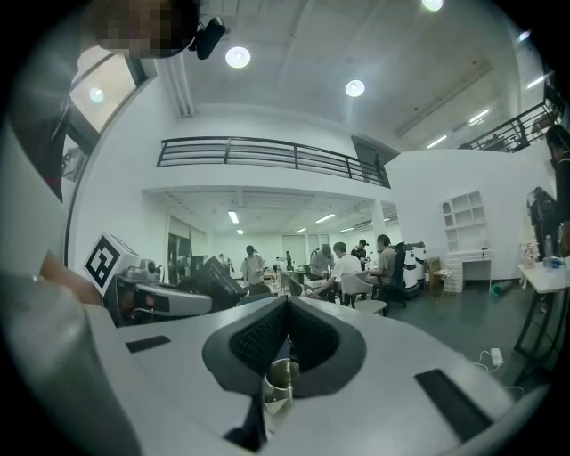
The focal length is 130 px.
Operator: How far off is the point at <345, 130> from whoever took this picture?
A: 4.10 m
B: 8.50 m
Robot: A
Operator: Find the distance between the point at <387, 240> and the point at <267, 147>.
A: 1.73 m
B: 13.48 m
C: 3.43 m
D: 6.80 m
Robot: C
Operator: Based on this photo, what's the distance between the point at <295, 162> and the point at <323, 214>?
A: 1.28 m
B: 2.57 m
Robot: B
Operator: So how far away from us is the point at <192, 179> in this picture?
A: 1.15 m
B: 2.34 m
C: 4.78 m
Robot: B
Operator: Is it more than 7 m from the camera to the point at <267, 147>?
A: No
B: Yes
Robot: A
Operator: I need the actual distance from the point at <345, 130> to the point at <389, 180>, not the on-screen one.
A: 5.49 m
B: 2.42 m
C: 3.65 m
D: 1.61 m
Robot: B
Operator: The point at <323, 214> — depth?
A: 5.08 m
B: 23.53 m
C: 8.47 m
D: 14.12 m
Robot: A
